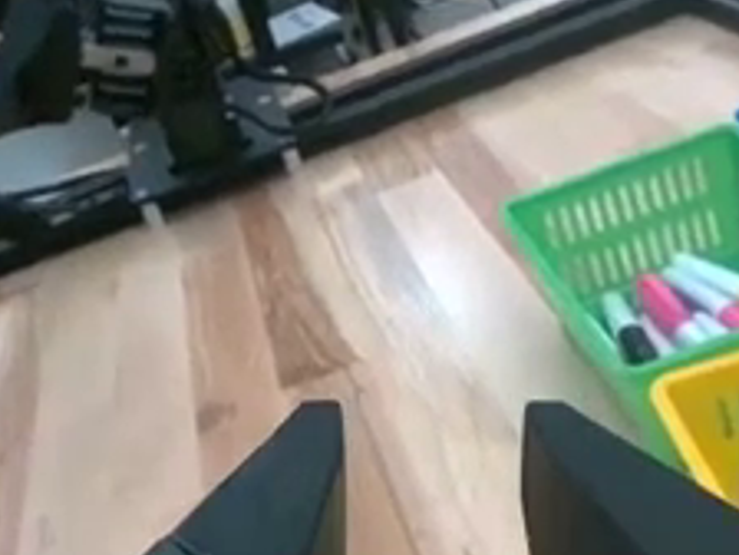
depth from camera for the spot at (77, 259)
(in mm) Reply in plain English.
The spot at (77, 259) appears at a camera distance of 742 mm.
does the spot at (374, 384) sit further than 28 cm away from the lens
yep
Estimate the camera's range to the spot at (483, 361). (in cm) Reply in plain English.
Measured from the camera, the spot at (483, 361) is 48.2 cm away.
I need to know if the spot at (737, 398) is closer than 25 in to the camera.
yep
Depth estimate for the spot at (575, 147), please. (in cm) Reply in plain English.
Relative to the camera, the spot at (575, 147) sits at a depth of 64.5 cm.
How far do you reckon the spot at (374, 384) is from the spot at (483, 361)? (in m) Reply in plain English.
From the spot at (374, 384) to the spot at (483, 361) it is 0.051 m.
